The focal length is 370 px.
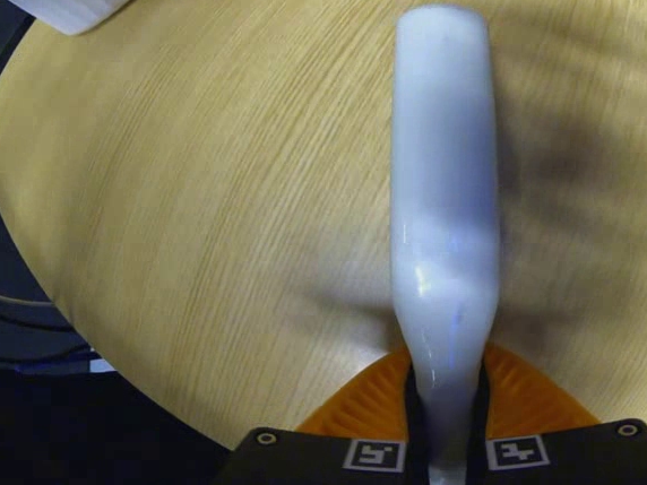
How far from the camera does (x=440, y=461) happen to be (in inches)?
3.95

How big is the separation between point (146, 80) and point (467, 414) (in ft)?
0.939

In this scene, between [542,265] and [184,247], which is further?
[184,247]

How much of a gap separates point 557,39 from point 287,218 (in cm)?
17.5

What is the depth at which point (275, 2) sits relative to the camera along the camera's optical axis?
0.184 metres

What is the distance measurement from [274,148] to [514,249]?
12.8 cm

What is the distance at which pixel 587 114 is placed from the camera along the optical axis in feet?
0.413

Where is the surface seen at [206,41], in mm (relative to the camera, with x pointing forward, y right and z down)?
(200, -90, -143)

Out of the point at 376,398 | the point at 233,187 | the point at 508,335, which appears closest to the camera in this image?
the point at 376,398

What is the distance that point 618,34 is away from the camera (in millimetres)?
115

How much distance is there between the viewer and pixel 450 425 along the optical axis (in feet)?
0.344

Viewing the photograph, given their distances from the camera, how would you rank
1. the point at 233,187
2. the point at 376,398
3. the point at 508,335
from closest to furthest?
the point at 376,398 → the point at 508,335 → the point at 233,187

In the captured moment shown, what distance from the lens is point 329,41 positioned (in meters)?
0.171

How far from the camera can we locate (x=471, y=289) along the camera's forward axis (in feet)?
0.353

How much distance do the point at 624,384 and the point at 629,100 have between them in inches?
6.59

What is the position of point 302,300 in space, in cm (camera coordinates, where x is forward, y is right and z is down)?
(17.4, -1.1, 3.1)

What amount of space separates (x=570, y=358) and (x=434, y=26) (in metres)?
0.177

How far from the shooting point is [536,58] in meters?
0.134

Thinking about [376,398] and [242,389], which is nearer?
[376,398]

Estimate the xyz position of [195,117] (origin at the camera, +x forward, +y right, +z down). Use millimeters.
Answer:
(199, -82, -79)

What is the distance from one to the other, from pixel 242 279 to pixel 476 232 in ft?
0.401

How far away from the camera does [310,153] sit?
0.173 meters

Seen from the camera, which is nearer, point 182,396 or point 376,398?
point 376,398
